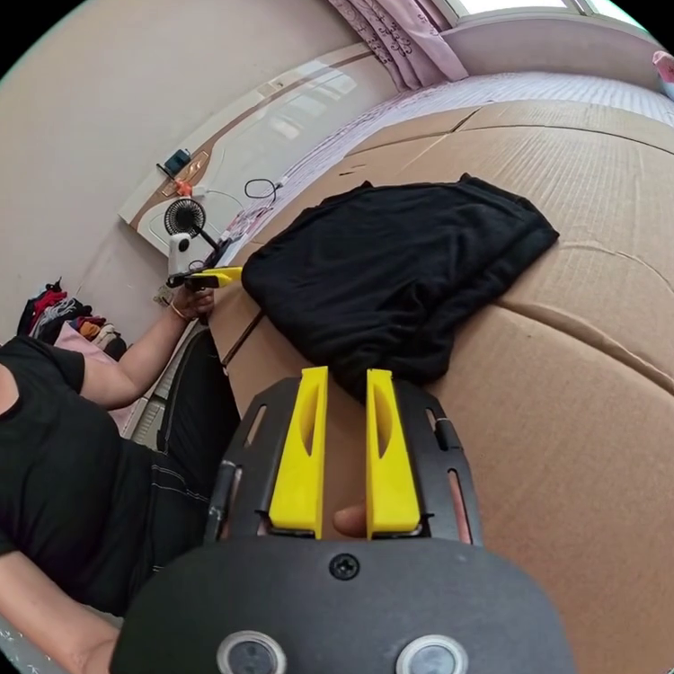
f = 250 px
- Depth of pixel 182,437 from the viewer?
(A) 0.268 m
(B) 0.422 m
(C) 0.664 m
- (C) 0.664 m
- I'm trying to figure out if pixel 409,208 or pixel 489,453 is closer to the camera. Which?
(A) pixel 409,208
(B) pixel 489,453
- (B) pixel 489,453
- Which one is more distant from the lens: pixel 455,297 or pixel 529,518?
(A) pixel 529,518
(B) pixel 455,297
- (B) pixel 455,297
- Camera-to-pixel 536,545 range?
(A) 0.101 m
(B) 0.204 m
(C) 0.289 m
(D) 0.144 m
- (A) 0.101 m
